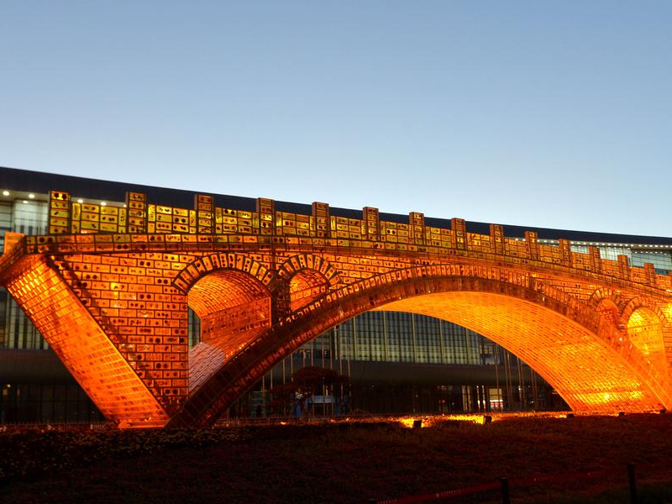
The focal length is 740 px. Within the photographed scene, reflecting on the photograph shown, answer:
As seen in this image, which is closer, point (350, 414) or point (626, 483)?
point (626, 483)

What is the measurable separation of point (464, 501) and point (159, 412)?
981 cm

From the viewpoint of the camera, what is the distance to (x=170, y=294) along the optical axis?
71.0 ft

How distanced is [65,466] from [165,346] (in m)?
5.74

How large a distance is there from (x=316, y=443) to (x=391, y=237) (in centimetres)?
1005

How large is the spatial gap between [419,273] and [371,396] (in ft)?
105

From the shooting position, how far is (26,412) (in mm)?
45601

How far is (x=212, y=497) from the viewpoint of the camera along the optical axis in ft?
46.4

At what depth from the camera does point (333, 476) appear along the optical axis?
16.1 m

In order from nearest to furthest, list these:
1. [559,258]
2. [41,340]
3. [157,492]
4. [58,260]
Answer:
[157,492] → [58,260] → [559,258] → [41,340]

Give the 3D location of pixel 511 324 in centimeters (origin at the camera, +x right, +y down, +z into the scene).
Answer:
(845, 349, 3525)

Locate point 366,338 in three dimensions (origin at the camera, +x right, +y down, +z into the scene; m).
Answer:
(2.36, 6.61, 56.53)

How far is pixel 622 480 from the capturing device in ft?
55.8

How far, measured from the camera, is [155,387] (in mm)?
20812

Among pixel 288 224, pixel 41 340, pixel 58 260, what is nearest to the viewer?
pixel 58 260

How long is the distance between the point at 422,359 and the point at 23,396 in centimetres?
2986

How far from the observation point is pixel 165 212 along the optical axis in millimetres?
22282

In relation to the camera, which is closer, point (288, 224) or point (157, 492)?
point (157, 492)

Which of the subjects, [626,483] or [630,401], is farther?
[630,401]

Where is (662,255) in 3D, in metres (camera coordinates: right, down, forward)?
(33.36, 0.39, 74.82)

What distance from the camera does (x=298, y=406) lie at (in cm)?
5326

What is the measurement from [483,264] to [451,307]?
11.9 feet

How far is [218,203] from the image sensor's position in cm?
4843
